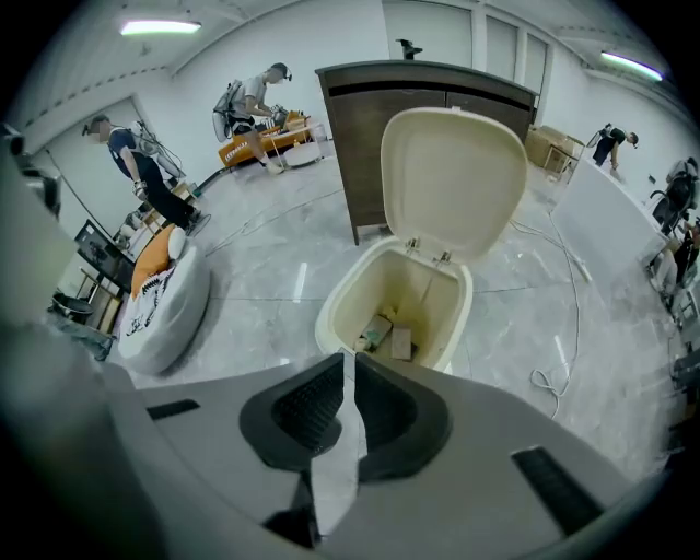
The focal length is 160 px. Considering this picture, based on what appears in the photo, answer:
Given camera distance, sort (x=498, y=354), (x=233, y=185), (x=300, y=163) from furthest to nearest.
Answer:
(x=233, y=185)
(x=300, y=163)
(x=498, y=354)

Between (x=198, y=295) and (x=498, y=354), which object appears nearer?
(x=498, y=354)

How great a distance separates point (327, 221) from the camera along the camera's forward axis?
41.63 inches

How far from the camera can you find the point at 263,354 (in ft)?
2.117

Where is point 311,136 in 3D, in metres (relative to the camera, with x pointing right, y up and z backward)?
(-0.671, 2.476, -2.337)

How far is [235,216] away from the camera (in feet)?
4.603

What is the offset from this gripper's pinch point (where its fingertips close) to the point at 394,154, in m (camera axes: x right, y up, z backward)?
(0.068, 0.222, -0.086)

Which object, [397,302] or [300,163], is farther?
[300,163]

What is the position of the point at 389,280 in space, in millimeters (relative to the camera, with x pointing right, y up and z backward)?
(107, -5, -439)

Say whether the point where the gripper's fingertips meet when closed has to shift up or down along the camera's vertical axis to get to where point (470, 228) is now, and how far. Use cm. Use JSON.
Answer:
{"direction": "up", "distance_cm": 12.9}

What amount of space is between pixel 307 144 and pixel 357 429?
2.562 metres

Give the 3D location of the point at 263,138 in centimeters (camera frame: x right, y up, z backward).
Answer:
(-150.0, 242.8, -218.0)

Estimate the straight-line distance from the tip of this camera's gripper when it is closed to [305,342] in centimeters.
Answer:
61.0

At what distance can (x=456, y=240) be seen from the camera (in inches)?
9.82

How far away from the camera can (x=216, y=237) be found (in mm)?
1264

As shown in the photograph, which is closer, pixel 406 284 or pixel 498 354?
pixel 406 284

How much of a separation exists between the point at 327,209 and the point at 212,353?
114.0 cm

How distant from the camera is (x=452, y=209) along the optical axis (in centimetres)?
21.2

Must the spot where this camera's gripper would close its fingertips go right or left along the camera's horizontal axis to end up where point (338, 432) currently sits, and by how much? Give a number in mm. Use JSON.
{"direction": "left", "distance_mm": 31}

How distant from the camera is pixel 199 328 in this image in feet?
2.508

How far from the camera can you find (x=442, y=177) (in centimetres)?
18.3

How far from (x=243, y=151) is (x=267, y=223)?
259.1cm

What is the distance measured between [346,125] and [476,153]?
486 millimetres

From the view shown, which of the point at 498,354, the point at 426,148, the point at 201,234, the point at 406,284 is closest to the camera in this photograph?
the point at 426,148

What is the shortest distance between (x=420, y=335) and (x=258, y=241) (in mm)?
1144

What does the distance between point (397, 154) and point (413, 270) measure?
0.782 ft

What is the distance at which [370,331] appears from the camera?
57.6cm
